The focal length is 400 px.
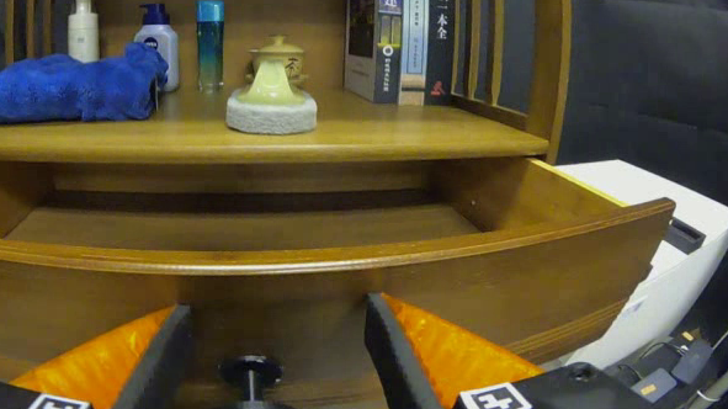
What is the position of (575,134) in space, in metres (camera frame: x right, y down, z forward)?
(0.666, -0.211, 1.107)

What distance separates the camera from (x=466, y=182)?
0.443 metres

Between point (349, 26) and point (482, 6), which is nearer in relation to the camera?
point (482, 6)

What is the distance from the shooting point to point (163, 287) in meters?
0.126

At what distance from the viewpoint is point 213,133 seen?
0.285 meters

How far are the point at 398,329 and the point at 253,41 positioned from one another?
548 millimetres

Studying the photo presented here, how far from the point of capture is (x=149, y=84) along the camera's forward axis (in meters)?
0.296

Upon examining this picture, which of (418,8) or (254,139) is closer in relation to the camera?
(254,139)

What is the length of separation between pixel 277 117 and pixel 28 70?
23.3cm

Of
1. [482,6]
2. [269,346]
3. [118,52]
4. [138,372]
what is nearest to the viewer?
[138,372]

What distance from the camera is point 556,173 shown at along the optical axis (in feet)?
0.997

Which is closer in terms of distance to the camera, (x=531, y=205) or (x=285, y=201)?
(x=531, y=205)

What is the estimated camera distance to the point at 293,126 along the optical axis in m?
0.296

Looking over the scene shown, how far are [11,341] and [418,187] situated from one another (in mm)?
480

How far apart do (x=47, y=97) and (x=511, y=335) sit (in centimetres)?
38.6

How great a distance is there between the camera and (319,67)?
0.586 m

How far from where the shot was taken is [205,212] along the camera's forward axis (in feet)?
1.331

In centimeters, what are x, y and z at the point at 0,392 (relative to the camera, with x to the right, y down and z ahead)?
(-7.7, 5.7, 5.4)

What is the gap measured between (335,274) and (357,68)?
1.472ft

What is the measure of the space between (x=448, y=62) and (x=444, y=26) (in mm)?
52

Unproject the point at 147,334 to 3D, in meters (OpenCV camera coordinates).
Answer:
(-0.068, 0.052, 0.113)

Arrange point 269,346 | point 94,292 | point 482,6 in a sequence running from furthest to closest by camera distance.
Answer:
point 482,6 → point 269,346 → point 94,292

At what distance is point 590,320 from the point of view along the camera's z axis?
0.217 metres
